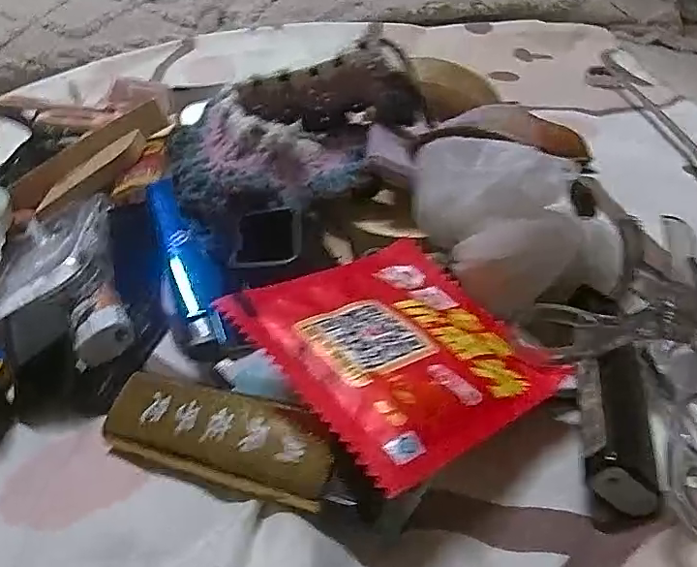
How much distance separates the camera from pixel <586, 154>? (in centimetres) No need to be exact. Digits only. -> 29
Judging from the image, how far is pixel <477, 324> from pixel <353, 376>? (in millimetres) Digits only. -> 43
